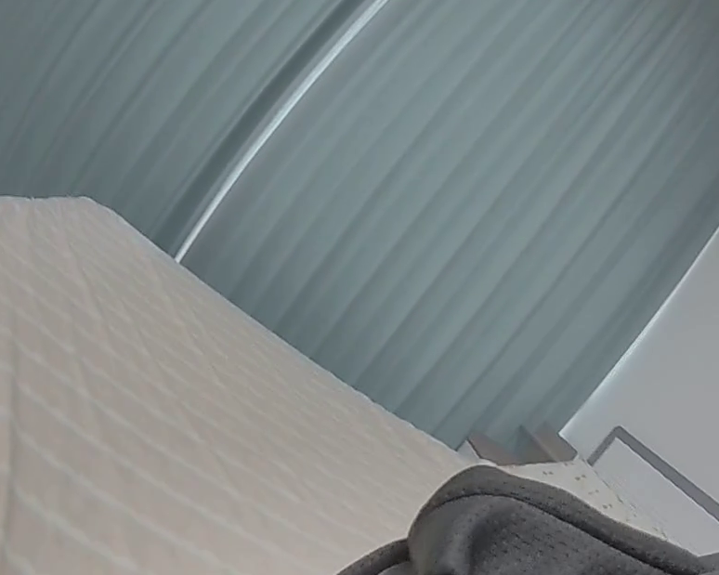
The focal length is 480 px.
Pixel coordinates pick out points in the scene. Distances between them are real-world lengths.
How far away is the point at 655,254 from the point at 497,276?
2.565ft

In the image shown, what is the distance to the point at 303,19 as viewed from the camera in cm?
170.5

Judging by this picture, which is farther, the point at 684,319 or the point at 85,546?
the point at 684,319

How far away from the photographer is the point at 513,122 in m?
1.81

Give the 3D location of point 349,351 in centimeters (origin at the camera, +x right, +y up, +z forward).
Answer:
(-4.1, -25.5, 192.5)

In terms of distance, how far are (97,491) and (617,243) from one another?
205.0 cm

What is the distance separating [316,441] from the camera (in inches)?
41.41

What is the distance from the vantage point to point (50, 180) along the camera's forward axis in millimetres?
1746

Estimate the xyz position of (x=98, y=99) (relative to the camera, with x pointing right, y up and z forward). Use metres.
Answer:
(-1.008, 0.716, 1.708)

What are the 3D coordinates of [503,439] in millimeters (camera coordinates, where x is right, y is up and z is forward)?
(641, -685, 2032)

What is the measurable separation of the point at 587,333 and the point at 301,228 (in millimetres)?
1303

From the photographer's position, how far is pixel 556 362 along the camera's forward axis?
6.517 ft

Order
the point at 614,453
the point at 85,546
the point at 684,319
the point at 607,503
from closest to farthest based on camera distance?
the point at 85,546 < the point at 607,503 < the point at 614,453 < the point at 684,319

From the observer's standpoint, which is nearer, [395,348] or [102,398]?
[102,398]

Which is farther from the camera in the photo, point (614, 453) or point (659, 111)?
point (659, 111)

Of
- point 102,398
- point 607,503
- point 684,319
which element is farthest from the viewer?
point 684,319

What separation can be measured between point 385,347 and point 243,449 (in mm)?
1152

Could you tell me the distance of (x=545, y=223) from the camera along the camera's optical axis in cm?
188.5

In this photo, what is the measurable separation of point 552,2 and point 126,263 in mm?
1844

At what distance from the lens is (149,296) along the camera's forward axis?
1.13 m

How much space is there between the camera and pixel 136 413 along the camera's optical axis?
2.322 ft

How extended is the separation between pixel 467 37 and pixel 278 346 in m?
1.36

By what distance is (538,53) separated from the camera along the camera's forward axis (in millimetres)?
1771
